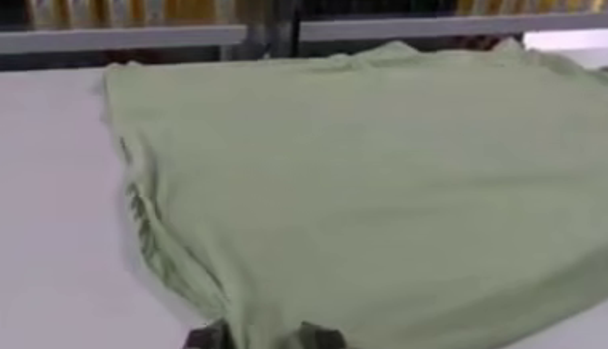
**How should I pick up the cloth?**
Pinch it gently by an edge and lift slowly so it doesn't bunch up.

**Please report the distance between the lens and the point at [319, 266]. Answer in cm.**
26.1 cm

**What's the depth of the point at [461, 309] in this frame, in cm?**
25.7 cm

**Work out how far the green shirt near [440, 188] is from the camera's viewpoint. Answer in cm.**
31.6 cm

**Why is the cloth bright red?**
It isn't; it's pale green.

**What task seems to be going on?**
Probably spreading or folding fabric.

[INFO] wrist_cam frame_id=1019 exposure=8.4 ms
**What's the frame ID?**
1019

